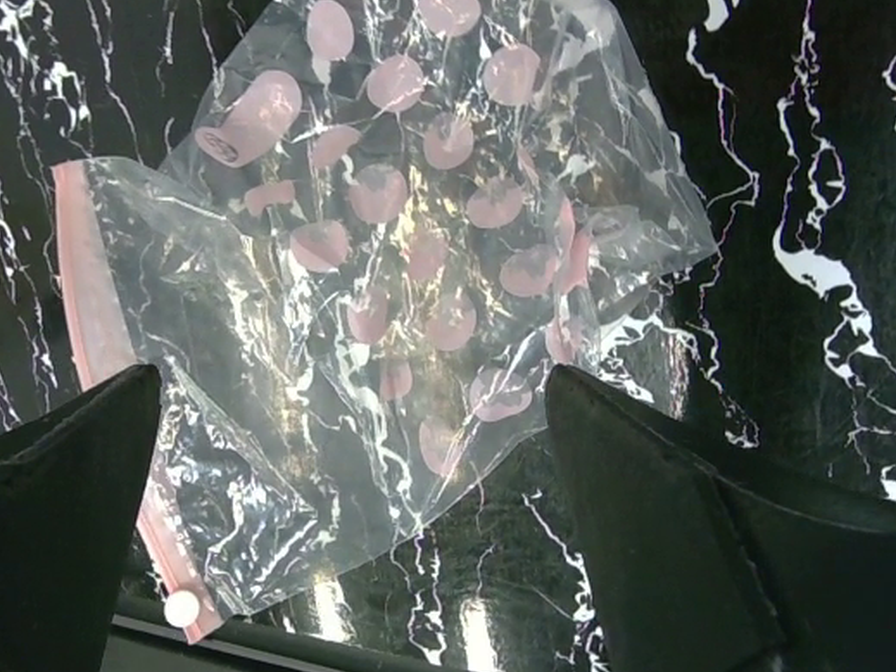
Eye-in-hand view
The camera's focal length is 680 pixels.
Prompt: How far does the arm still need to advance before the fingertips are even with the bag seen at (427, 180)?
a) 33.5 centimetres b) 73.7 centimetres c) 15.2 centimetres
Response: c

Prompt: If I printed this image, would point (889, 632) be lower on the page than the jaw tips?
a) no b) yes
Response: b

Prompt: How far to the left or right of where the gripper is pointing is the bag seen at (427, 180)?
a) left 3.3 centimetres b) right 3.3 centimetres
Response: b

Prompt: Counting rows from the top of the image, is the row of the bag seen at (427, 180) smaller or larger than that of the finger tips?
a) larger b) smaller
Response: b

